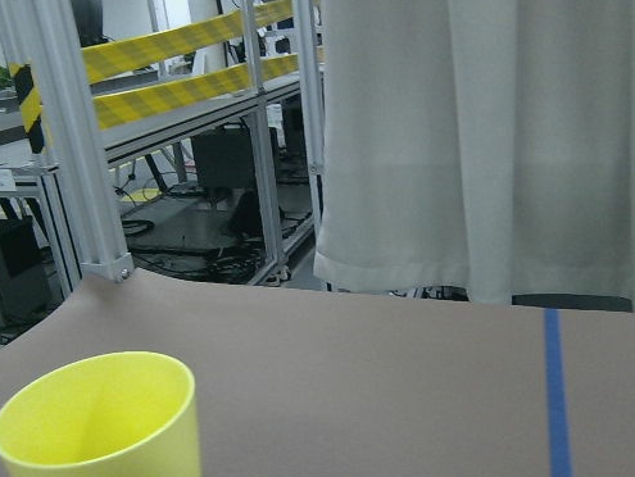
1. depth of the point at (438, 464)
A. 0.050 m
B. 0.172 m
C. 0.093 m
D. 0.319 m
D
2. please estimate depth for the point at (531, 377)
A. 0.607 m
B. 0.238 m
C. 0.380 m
C
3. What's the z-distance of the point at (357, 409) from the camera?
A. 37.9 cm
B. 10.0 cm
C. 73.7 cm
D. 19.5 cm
A
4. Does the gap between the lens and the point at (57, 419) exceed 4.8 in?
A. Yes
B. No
A
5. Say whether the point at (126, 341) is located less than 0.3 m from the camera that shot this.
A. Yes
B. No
B
